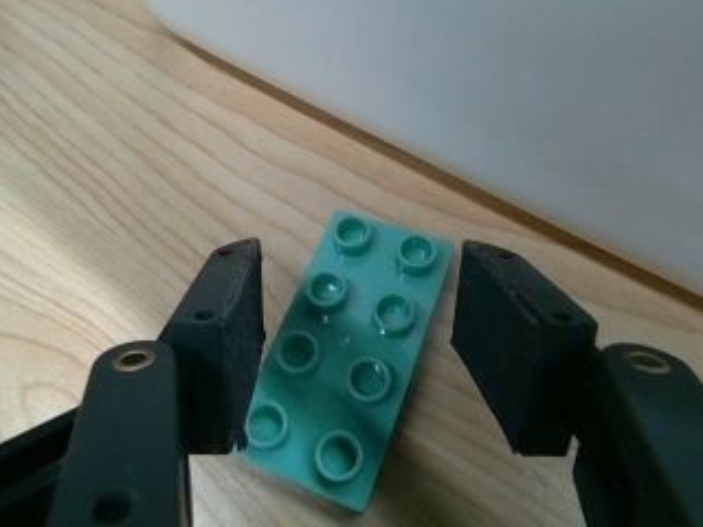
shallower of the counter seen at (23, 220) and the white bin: the white bin
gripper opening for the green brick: 1.2 inches
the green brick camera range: 4.1 inches
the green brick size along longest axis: 2.4 inches
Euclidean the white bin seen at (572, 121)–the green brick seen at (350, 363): 2.6 inches
